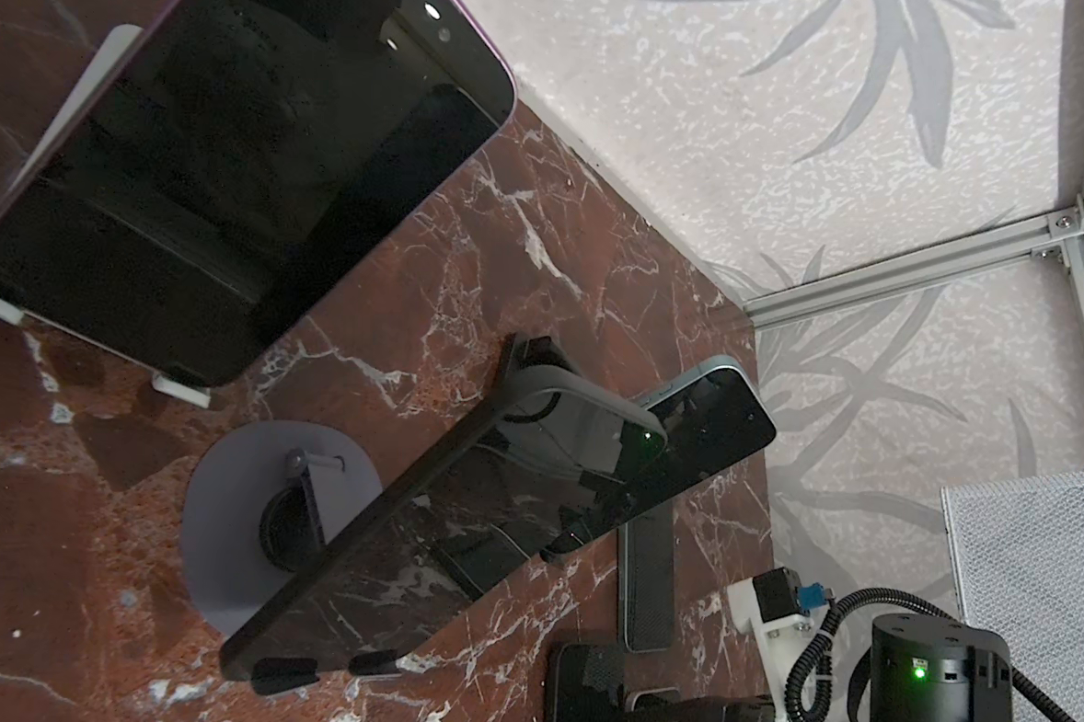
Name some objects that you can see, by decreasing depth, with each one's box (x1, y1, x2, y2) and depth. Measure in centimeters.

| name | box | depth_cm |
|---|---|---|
| black smartphone | [617, 500, 675, 652] | 47.8 |
| black smartphone | [548, 355, 777, 557] | 30.5 |
| gray round phone stand | [179, 420, 382, 636] | 22.8 |
| black smartphone | [221, 363, 666, 693] | 16.8 |

